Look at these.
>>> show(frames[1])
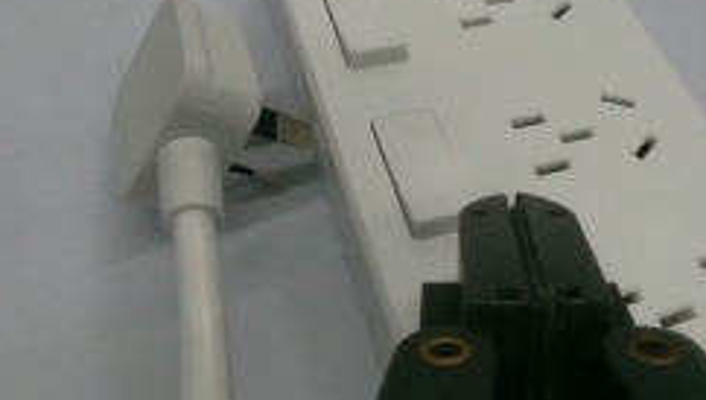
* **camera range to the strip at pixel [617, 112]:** 5.4 in
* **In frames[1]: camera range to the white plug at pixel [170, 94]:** 4.8 in
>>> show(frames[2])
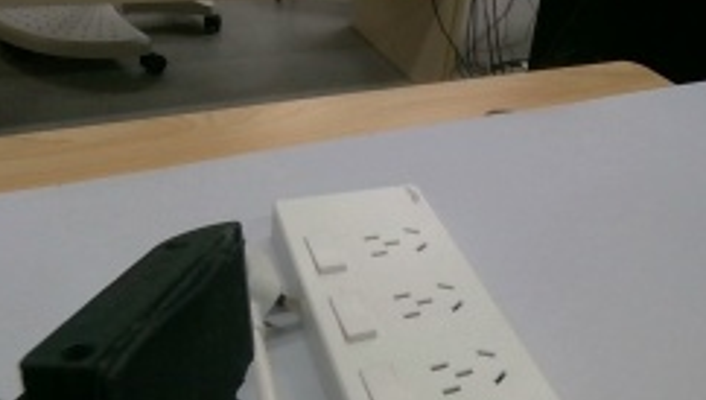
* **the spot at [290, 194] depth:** 15.7 in
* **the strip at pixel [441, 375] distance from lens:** 10.4 in
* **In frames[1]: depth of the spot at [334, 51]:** 5.7 in
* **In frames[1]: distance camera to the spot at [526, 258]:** 3.3 in
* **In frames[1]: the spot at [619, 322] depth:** 2.9 in
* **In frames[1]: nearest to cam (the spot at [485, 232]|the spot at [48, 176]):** The spot at [485, 232]
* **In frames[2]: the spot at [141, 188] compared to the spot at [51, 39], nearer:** The spot at [141, 188]
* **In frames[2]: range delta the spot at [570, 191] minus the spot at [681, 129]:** -3.6 in
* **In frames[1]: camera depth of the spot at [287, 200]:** 6.0 in
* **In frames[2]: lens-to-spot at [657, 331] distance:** 12.7 in
